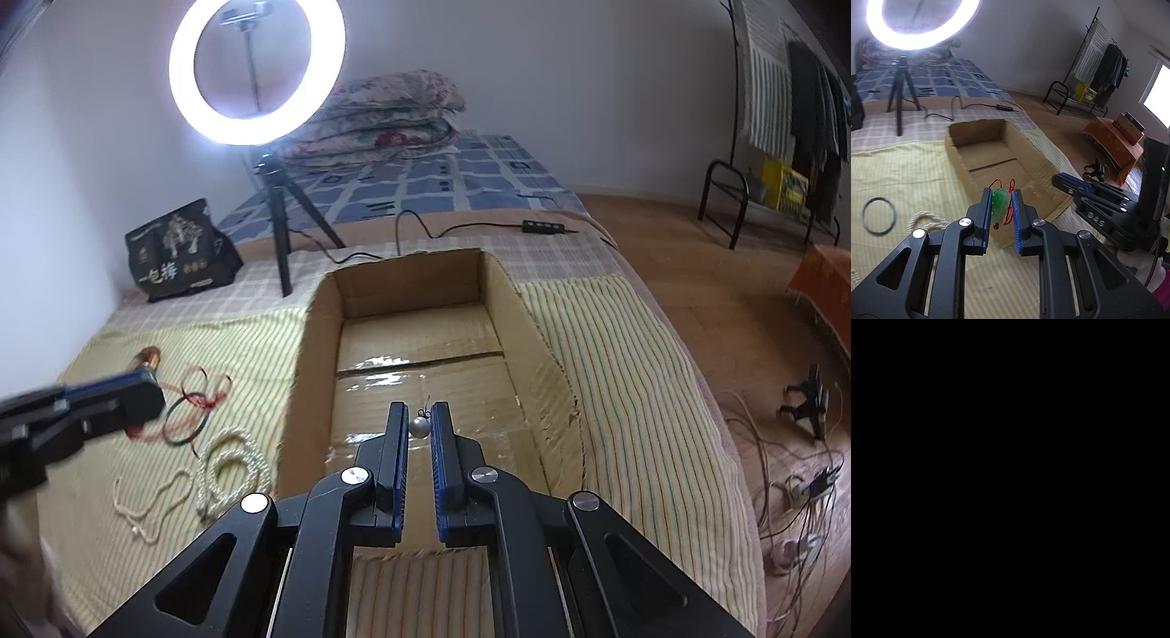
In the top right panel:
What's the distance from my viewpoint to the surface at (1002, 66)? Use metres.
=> In this image, the depth of the surface at (1002, 66) is roughly 1.56 m.
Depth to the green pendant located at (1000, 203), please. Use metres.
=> Along the camera's viewing axis, the green pendant located at (1000, 203) is 0.12 m out.
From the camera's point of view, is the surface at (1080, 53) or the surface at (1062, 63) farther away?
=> Of the surface at (1062, 63) and the surface at (1080, 53), the more remote from the camera is the surface at (1062, 63).
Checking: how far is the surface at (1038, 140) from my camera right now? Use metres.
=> The estimated depth of the surface at (1038, 140) from the camera is 0.49 m.
